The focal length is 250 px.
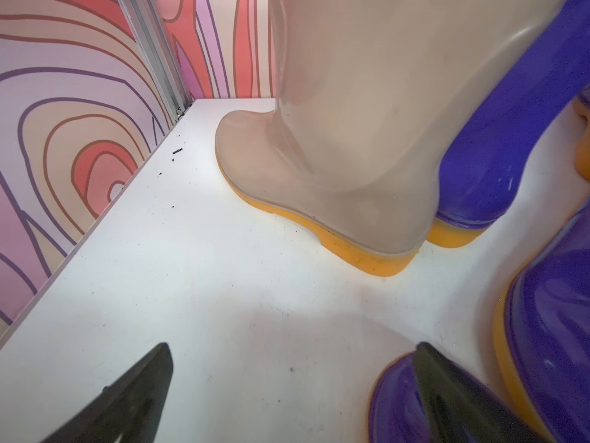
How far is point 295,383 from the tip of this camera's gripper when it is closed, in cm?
7.3

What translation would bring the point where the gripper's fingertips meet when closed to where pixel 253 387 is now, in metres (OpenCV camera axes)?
(-0.025, 0.047, 0.058)

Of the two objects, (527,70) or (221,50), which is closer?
(527,70)

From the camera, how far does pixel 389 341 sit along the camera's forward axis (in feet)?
0.540

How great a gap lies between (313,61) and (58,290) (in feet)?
0.852

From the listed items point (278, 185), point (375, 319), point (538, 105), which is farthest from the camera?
point (278, 185)

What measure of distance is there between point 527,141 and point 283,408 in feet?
0.644

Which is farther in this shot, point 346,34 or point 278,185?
point 278,185

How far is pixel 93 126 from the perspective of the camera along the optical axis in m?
0.306

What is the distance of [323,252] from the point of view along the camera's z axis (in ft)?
0.690

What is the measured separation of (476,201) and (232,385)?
0.195m

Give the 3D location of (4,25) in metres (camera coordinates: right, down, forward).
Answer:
(-0.262, -0.165, 0.216)

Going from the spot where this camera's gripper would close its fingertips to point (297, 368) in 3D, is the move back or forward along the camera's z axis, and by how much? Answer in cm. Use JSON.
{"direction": "forward", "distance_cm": 6.3}

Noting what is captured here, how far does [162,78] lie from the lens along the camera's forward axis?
1.305 feet

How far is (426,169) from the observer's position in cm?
12.9

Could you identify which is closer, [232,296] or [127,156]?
[232,296]

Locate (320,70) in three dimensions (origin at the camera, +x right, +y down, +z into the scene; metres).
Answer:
(0.011, -0.061, 0.106)

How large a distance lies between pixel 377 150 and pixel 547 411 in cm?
13.0

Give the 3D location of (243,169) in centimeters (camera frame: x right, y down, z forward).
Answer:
(-5.0, -4.6, 23.5)

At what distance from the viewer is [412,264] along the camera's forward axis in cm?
19.8

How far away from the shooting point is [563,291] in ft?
0.457

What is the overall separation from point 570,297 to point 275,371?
17.0cm

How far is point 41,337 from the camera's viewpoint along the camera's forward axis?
0.183 metres

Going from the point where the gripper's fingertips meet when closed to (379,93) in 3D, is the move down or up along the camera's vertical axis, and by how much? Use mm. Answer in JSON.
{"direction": "up", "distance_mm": 96}

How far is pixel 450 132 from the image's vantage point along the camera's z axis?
0.113m

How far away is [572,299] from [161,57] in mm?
514

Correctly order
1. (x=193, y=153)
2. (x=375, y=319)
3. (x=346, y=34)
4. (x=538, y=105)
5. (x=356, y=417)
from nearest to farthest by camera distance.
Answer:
(x=346, y=34)
(x=538, y=105)
(x=356, y=417)
(x=375, y=319)
(x=193, y=153)
